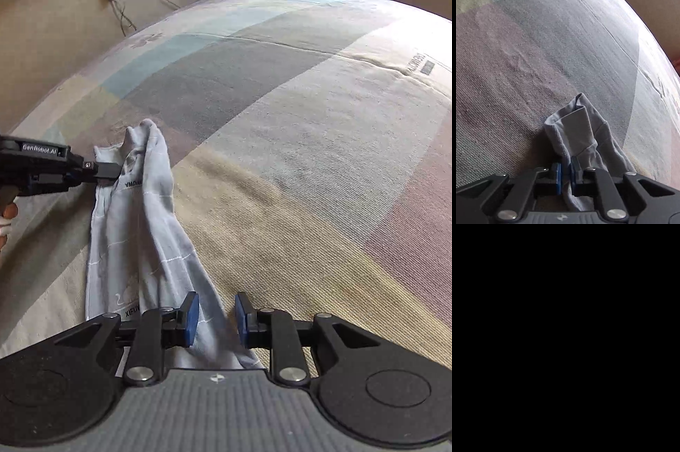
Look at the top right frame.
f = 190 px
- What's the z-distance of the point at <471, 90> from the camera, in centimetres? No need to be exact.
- 13 centimetres
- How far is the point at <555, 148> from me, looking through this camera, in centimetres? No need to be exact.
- 14 centimetres
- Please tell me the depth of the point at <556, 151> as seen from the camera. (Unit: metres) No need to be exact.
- 0.14 metres
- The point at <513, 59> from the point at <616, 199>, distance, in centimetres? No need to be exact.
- 15 centimetres
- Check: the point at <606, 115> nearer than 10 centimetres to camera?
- No
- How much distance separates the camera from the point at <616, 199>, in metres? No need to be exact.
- 0.07 metres
